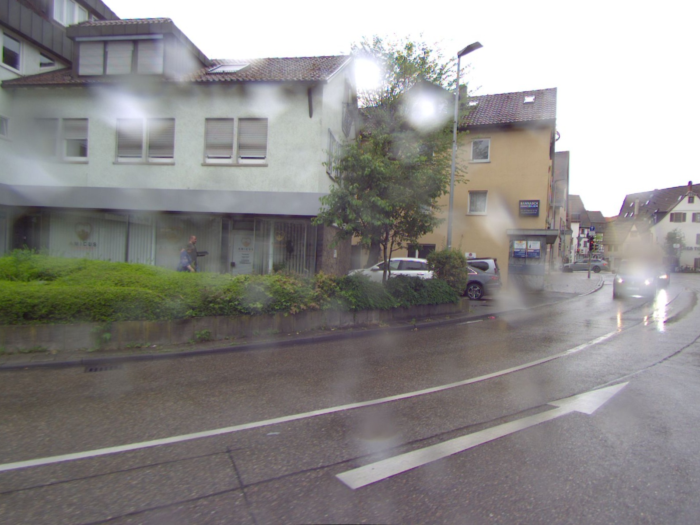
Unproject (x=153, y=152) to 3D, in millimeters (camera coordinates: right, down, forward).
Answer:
(-6700, -3594, 14662)

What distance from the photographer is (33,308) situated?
6.94 metres

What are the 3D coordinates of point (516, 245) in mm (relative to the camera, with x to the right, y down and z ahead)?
(8948, -864, 23259)

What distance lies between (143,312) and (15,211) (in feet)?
39.0

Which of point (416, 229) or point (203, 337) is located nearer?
point (203, 337)

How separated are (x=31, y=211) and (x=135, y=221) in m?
4.34

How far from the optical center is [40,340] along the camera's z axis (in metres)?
6.92

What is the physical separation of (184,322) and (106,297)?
1359mm

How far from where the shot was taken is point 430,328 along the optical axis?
39.0 ft

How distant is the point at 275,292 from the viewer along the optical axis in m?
8.88

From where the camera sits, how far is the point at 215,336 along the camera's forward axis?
26.7ft

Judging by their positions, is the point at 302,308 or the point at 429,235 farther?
the point at 429,235

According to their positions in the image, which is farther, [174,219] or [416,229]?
[174,219]

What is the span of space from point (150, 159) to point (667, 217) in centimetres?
7139

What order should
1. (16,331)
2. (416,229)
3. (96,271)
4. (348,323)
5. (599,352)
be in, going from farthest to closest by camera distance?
1. (416,229)
2. (348,323)
3. (96,271)
4. (599,352)
5. (16,331)

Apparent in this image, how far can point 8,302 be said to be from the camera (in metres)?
6.77

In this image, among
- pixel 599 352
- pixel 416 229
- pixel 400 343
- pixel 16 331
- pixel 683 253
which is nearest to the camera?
pixel 16 331

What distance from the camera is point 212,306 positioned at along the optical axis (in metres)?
8.20

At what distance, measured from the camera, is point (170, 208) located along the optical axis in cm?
1450

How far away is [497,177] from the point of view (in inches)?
934

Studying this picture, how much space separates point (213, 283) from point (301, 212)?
5.65m

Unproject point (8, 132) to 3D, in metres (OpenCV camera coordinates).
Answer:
(-12.22, -4.48, 15.37)

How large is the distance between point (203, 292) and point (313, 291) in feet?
7.75
